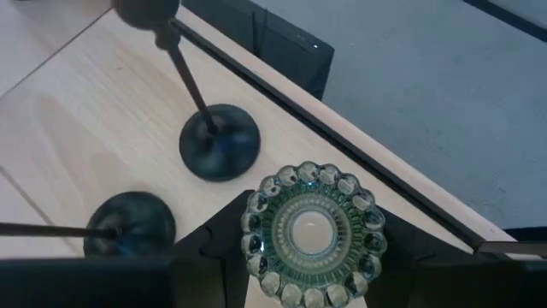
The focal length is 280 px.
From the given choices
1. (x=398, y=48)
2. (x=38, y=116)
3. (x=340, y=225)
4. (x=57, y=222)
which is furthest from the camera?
(x=398, y=48)

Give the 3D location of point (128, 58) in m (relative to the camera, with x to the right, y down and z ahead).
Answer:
(-0.145, -0.096, 0.274)

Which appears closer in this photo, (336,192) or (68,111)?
(336,192)

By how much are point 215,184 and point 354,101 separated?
1118mm

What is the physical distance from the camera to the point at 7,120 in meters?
0.258

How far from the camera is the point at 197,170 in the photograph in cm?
22.6

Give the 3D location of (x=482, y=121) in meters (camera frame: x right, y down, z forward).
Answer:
(0.898, -0.144, 1.182)

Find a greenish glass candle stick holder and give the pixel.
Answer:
(312,233)

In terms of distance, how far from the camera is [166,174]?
0.235 m

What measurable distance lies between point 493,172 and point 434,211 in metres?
1.168

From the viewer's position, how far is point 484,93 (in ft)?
4.019

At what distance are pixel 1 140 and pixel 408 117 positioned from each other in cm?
127.3

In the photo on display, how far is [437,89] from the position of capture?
4.072 ft

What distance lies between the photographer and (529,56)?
1.278 metres

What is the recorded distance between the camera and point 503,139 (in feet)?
3.771

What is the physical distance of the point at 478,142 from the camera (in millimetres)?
1151

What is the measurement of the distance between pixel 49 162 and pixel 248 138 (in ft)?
0.587

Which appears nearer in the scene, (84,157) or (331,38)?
(84,157)
